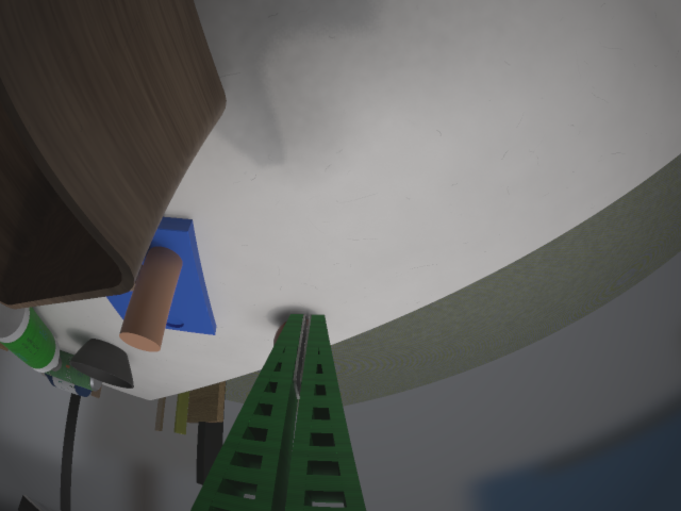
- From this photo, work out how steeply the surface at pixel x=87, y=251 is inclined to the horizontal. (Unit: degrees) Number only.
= 90
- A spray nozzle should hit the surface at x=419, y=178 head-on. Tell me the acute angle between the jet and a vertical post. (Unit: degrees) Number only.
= 0
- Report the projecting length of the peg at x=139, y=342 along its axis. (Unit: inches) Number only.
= 2.2
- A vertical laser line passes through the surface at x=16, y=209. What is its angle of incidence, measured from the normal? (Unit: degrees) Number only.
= 90
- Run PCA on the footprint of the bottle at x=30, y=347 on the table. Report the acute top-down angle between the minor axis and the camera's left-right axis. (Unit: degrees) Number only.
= 33
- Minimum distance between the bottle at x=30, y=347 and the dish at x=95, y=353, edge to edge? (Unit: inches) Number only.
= 1.6
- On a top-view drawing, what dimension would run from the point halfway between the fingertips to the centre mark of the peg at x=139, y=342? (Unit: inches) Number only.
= 3.8
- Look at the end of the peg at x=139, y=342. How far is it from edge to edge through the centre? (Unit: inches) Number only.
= 0.9
